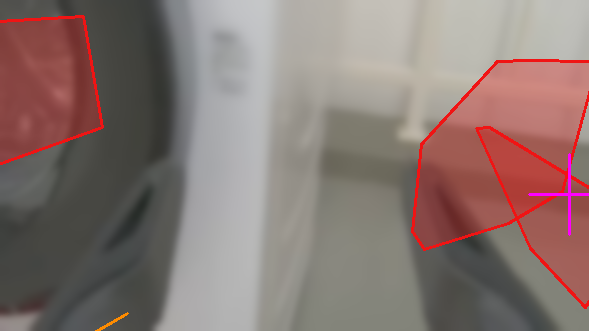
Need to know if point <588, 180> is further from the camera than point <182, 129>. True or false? True
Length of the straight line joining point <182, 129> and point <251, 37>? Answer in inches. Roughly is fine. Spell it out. Three inches
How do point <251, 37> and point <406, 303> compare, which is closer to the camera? Point <251, 37>
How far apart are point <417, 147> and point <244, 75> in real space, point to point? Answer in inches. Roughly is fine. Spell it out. Thirty-five inches
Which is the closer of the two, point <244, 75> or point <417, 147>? Point <244, 75>
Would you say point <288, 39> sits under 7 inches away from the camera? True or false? False
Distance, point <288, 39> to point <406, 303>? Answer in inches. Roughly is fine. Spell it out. Twenty-two inches
